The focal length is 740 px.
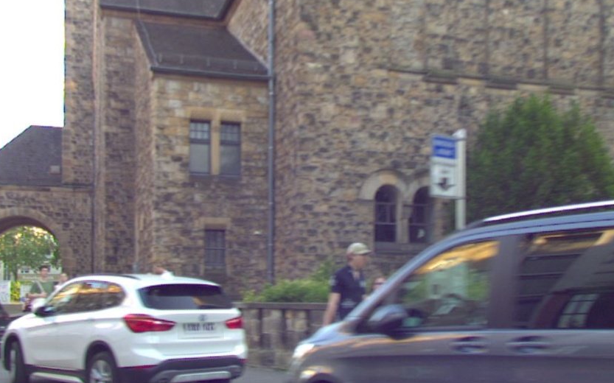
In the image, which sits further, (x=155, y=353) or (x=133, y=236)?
(x=133, y=236)

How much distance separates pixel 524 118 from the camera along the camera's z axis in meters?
17.5

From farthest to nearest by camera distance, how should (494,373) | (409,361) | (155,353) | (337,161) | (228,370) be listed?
(337,161) → (228,370) → (155,353) → (409,361) → (494,373)

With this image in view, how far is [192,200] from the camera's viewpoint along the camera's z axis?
19115 mm

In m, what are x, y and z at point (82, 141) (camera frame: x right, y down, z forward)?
(-12.31, -2.68, 40.53)

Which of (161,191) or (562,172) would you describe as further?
(161,191)

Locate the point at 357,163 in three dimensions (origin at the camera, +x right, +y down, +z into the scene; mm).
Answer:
(1183, -641, 18026)

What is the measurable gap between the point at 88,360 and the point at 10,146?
35882mm

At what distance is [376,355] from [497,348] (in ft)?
3.47

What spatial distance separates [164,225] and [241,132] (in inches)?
125

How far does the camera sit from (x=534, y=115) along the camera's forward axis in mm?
17424

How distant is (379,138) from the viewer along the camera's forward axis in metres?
18.3

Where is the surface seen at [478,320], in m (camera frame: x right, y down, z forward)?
(1.06, 0.78, 4.53)

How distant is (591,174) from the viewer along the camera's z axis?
55.5 ft

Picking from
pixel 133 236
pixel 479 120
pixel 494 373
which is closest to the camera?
pixel 494 373

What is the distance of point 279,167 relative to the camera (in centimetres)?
1918

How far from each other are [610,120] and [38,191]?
29514 millimetres

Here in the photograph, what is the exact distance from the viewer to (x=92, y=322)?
8811 mm

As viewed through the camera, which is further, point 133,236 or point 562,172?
point 133,236

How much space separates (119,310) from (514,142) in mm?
11165

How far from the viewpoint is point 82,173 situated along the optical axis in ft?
132

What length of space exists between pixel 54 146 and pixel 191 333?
120ft

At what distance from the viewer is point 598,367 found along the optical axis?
153 inches
